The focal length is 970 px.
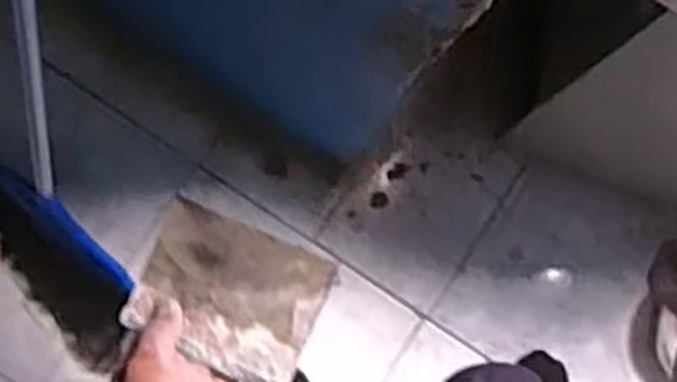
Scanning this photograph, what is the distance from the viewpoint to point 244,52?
1302 mm

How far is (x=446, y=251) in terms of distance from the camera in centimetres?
143.5

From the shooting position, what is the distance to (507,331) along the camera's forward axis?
4.646 ft

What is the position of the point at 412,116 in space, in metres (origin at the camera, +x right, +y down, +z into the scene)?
(0.109, -0.110, 1.423)

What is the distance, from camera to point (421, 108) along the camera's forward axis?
1.418 meters

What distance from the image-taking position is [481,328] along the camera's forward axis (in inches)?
55.84

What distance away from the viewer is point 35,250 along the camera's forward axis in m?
1.371

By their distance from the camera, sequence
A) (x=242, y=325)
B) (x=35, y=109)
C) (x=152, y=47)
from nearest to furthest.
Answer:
(x=242, y=325) < (x=35, y=109) < (x=152, y=47)

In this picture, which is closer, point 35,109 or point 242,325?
point 242,325

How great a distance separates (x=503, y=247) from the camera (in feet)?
4.722

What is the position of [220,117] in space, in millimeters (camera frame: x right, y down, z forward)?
(-169, -105, 1392)

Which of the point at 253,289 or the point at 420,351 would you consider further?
the point at 420,351

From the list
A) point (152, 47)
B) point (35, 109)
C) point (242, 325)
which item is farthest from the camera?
point (152, 47)

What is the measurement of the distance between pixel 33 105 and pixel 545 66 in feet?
2.388

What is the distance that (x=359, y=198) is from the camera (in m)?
1.411

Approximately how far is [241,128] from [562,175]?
1.557ft

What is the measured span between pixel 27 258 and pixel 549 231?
756 millimetres

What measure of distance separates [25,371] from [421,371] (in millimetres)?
566

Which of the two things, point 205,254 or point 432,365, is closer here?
point 205,254

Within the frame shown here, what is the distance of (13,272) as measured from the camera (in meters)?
1.378

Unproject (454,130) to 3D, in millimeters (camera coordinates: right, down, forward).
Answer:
(171, -89, 1425)

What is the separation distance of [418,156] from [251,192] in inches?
9.92

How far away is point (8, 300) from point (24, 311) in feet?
0.088
